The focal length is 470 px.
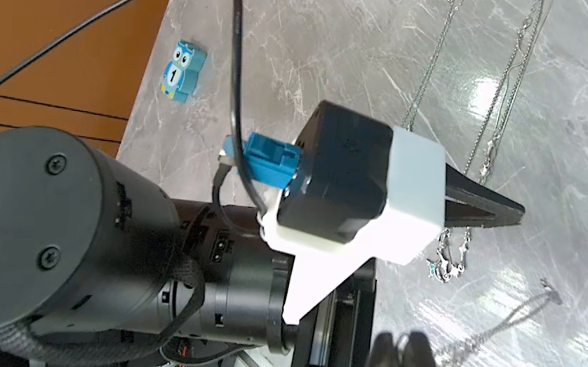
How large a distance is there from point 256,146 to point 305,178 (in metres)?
0.03

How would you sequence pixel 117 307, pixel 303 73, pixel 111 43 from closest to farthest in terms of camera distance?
pixel 117 307, pixel 303 73, pixel 111 43

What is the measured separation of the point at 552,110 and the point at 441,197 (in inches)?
8.12

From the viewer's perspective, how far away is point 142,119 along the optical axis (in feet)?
2.45

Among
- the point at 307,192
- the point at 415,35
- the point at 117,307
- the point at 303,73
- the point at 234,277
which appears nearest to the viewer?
the point at 307,192

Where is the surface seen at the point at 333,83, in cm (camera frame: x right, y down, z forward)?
(4.1, -9.6, 47.6)

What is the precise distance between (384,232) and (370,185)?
0.79 inches

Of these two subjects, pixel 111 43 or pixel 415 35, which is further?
pixel 111 43

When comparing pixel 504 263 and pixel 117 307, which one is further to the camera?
pixel 504 263

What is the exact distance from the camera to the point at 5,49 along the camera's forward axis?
695 millimetres

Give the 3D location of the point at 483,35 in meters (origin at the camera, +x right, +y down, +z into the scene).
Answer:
(0.155, -0.113, 0.356)

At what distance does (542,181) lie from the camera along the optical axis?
31.5 centimetres

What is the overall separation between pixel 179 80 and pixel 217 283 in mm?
465

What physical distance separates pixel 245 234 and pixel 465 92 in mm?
226

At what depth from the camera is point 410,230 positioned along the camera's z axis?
16.4cm

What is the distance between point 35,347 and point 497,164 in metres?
0.28

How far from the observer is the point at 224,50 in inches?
24.44

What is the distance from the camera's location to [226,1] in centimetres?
63.2

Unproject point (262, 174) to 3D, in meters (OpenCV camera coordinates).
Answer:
(-0.010, -0.004, 0.180)

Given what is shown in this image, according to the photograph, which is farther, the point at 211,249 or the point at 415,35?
the point at 415,35

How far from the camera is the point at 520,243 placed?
32.6cm

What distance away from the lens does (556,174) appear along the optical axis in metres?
0.31

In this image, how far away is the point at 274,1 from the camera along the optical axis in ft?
1.84
